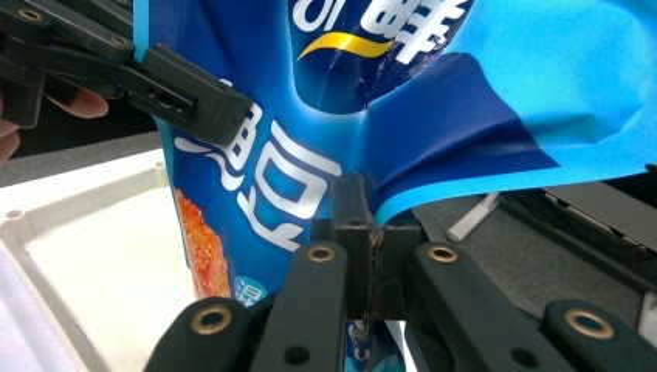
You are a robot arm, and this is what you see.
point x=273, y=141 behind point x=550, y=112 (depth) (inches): 1.7
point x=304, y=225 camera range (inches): 4.8
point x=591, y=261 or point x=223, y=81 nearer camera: point x=223, y=81
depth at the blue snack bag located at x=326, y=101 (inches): 4.0
